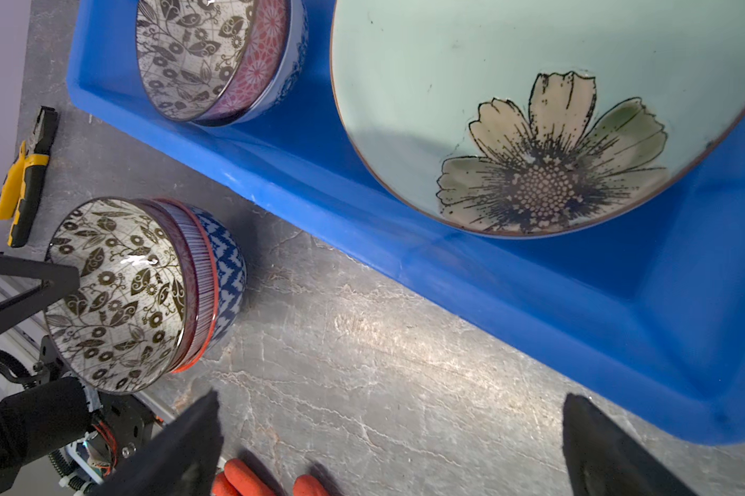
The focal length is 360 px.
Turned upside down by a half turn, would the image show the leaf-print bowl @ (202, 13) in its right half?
yes

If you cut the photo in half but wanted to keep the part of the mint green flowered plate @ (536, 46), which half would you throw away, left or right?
left

